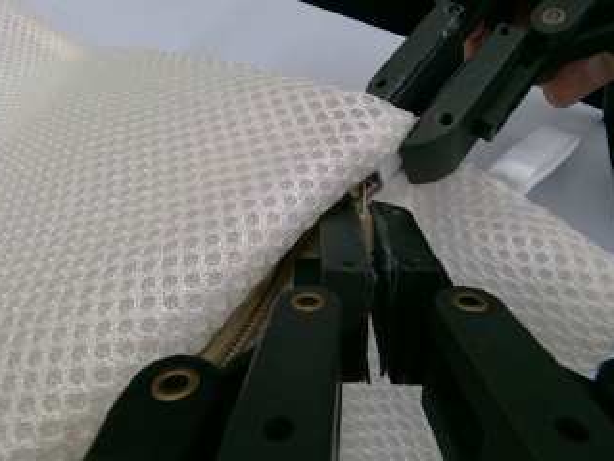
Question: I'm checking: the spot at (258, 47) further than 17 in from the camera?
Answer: No.

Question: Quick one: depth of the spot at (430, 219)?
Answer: Approx. 11.9 cm.

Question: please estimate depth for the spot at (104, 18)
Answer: Approx. 24.9 cm.

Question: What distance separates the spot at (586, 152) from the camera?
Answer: Approx. 25.8 cm.

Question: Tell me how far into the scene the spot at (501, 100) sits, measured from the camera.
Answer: Approx. 10.7 cm.

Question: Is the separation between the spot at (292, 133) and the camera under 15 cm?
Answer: Yes.

